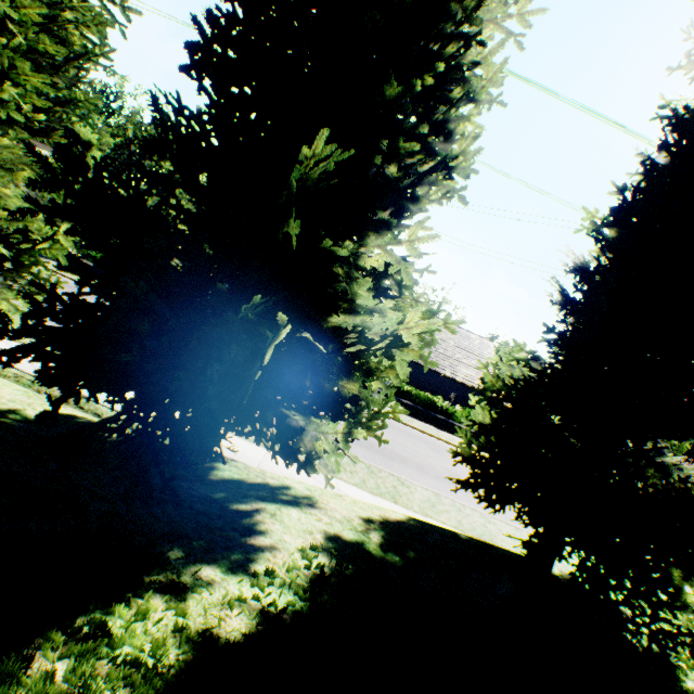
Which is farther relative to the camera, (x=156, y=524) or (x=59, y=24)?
(x=59, y=24)

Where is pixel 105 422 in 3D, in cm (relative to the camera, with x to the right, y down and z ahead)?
(-321, 100, 462)

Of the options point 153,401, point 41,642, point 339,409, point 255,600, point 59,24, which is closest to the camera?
point 41,642

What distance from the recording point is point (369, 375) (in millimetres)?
3348

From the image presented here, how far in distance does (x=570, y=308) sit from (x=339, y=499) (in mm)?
4789

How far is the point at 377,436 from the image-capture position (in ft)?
15.0

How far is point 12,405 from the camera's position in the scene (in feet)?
17.3

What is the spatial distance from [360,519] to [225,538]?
2.04 meters

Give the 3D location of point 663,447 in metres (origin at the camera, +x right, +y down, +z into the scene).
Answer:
(3.95, 1.25, 4.33)

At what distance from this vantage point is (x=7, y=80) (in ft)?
14.9

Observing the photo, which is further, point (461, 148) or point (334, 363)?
point (461, 148)

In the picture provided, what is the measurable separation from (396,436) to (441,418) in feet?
27.0

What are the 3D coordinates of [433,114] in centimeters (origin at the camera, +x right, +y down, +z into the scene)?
(118, -318, 475)

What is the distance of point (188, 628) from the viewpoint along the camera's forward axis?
2.36m

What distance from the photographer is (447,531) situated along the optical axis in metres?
5.52

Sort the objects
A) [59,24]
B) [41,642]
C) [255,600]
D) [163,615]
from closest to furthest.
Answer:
1. [41,642]
2. [163,615]
3. [255,600]
4. [59,24]

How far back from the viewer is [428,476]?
11.8m

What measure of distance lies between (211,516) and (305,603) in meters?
1.44

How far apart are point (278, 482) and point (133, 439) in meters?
2.39

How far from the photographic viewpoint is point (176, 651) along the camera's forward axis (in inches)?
86.7

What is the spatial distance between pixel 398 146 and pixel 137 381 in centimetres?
392

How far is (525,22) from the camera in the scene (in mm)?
4309

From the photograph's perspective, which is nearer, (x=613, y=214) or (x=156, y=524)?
(x=156, y=524)
